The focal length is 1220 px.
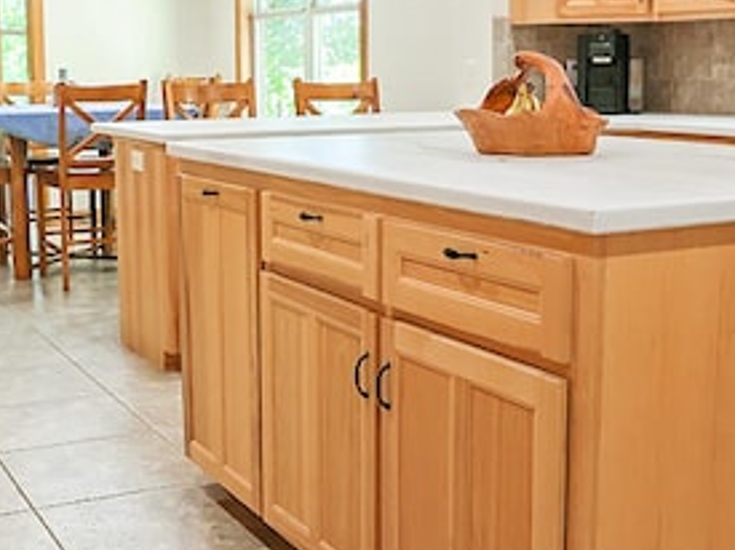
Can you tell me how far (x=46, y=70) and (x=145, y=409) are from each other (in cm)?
485

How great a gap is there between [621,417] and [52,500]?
5.93 feet

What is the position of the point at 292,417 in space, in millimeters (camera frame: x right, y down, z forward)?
(-153, 289, 2489)

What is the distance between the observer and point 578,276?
1.66m

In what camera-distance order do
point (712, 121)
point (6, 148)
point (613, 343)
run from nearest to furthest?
point (613, 343) < point (712, 121) < point (6, 148)

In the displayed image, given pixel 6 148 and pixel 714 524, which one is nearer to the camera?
pixel 714 524

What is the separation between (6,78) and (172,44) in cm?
261

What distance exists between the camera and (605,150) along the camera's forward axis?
257cm

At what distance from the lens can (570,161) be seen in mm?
2316

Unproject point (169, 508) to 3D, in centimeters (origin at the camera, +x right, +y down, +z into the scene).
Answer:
(-48, 57, 298)

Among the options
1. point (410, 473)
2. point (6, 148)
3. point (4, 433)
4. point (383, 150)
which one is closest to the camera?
point (410, 473)

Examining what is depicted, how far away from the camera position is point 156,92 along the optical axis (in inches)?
341

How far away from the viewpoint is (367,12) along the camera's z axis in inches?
252

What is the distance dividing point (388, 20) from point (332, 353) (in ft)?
13.7

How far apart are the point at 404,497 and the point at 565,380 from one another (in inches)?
20.4

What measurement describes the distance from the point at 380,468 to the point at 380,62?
4.42m

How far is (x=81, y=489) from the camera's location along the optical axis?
312 centimetres

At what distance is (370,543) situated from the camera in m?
2.24

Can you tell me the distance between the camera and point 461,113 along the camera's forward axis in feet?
7.94

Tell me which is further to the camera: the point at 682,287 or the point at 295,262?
the point at 295,262

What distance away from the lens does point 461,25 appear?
566 centimetres

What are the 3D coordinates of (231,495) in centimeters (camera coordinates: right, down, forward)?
(-33, 54, 301)

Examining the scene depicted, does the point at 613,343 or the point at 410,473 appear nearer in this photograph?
the point at 613,343
